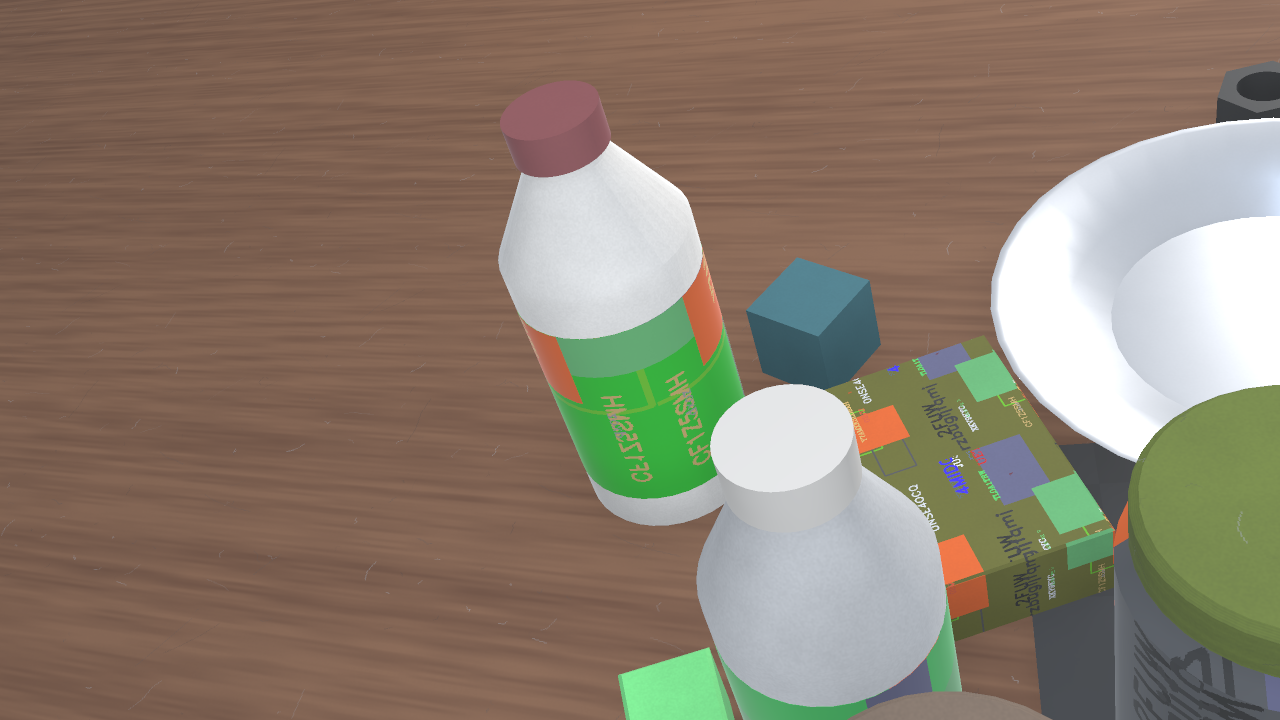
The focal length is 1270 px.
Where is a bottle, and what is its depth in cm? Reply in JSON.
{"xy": [818, 568], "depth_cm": 26.5}
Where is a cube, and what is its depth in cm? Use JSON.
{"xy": [814, 325], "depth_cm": 45.1}
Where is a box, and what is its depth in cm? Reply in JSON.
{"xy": [983, 484], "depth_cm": 38.3}
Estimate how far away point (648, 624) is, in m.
0.416
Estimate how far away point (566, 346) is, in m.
0.391
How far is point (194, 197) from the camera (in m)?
0.703
